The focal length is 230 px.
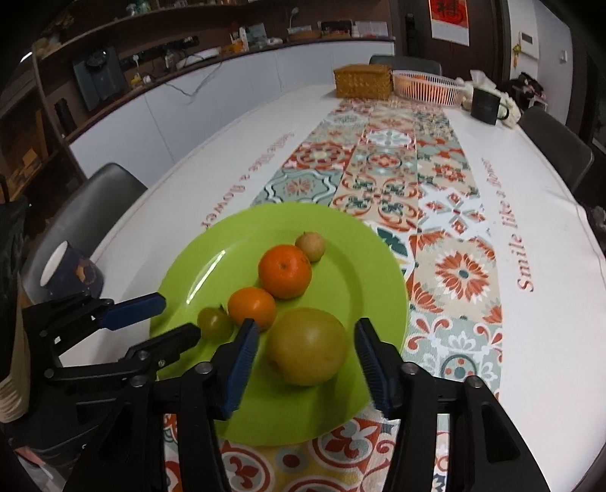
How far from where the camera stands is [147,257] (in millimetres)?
259

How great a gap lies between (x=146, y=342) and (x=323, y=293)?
13.4 cm

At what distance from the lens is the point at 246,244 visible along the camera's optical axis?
0.23 m

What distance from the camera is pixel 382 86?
1.640ft

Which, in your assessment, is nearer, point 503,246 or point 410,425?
point 410,425

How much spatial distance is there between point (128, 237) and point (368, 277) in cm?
36.6

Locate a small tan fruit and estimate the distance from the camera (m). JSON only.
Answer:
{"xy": [311, 246], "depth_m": 0.188}

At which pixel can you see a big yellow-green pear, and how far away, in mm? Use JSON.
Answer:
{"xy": [307, 346], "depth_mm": 118}

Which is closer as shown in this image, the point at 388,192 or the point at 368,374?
the point at 368,374

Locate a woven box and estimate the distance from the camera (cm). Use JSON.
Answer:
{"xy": [363, 80], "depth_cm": 49.9}

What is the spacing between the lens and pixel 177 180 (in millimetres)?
385

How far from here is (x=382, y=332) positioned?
0.15 meters

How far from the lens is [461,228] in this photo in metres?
0.21

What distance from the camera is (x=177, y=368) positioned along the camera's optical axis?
149 millimetres

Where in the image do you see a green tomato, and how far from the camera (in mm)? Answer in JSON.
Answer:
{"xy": [214, 323], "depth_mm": 159}

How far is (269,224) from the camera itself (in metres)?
0.23

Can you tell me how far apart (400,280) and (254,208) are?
163mm

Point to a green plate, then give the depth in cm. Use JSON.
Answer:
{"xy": [371, 273], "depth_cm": 17.7}

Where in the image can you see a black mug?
(486, 107)

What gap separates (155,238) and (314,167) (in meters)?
0.25

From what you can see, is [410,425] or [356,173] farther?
[356,173]

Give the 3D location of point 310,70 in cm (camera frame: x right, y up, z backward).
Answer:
(3.2, 140.7, -130.1)

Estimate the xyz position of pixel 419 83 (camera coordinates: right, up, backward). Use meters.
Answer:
(0.323, 0.506, -0.466)
